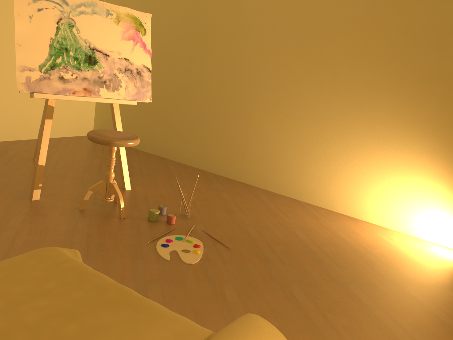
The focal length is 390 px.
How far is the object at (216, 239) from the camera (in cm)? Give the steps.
Endpoints: (202, 230), (231, 249)
Real size ~ 23.3 cm
Size in pixels = sqrt((231 - 202)**2 + (249 - 230)**2) = 35 px
Distance = focal length * real size / size in pixels = 390 * 23.3 / 35 = 259.6 cm
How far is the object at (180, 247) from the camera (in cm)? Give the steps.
Endpoints: (156, 244), (203, 252)
Real size ~ 29.1 cm
Size in pixels = sqrt((203 - 156)**2 + (252 - 244)**2) = 48 px
Distance = focal length * real size / size in pixels = 390 * 29.1 / 48 = 236.4 cm
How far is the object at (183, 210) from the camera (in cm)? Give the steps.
Endpoints: (187, 198), (184, 218)
Real size ~ 14.6 cm
Size in pixels = sqrt((187 - 184)**2 + (218 - 198)**2) = 20 px
Distance = focal length * real size / size in pixels = 390 * 14.6 / 20 = 284.7 cm
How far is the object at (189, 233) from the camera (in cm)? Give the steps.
Endpoints: (194, 225), (183, 240)
Real size ~ 12.4 cm
Size in pixels = sqrt((194 - 183)**2 + (240 - 225)**2) = 19 px
Distance = focal length * real size / size in pixels = 390 * 12.4 / 19 = 254.5 cm
